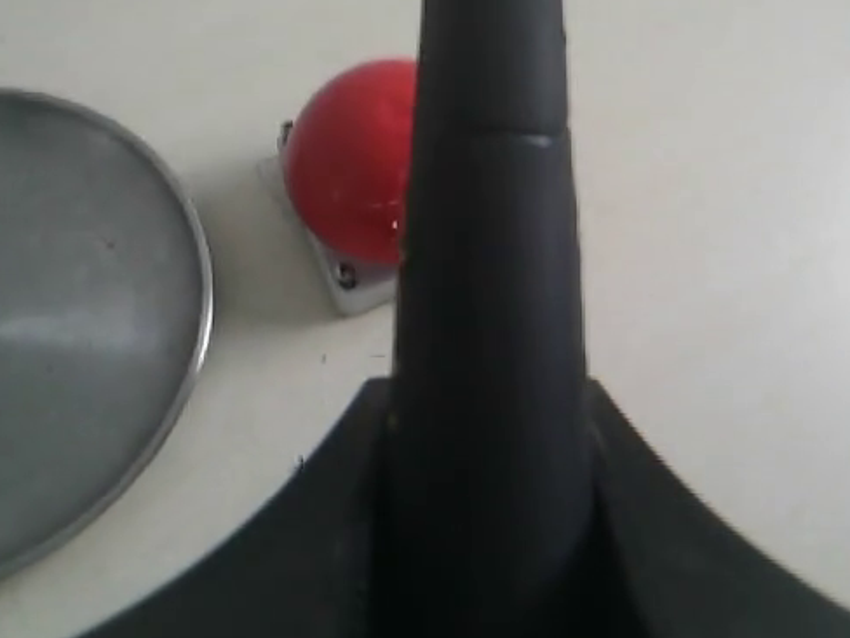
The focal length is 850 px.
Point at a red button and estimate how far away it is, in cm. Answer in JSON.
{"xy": [349, 154], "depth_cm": 32.6}
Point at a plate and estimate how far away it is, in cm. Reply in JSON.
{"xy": [46, 351], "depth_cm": 34.4}
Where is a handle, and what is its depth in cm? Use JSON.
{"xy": [492, 161], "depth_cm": 9.1}
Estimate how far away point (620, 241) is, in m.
0.397
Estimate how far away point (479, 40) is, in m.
0.097
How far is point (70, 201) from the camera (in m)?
0.370
